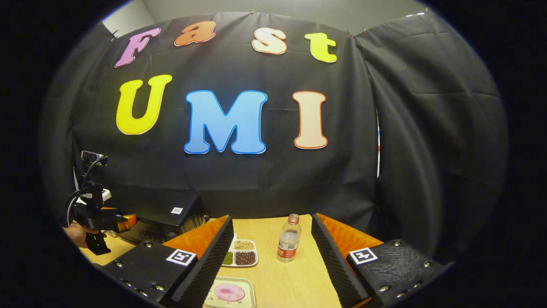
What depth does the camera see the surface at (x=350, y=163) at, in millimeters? 700 millimeters
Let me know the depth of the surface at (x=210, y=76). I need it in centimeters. 53.8 centimeters
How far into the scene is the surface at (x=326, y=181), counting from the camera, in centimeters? 71.3 centimeters
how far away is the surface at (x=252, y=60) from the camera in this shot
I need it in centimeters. 57.1 centimeters
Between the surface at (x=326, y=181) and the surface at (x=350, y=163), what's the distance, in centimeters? 15.6 centimeters
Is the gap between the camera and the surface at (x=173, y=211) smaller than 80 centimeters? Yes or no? yes
